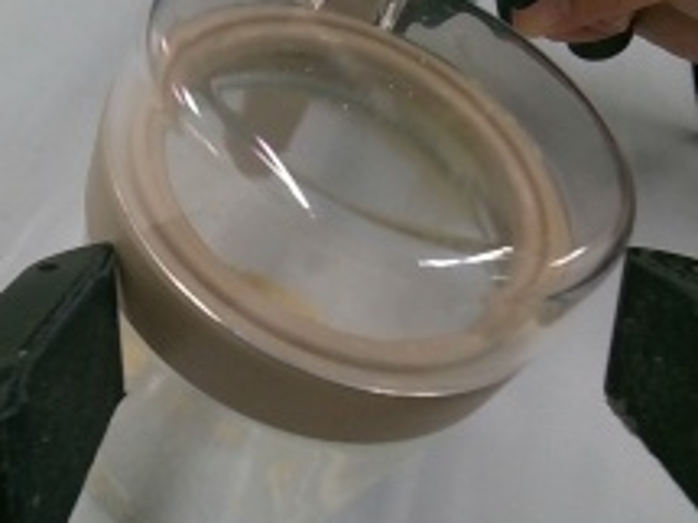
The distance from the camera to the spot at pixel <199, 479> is 17 centimeters.
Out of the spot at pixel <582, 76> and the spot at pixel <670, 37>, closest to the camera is the spot at pixel <670, 37>.
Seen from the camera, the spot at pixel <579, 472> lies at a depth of 21 centimeters.
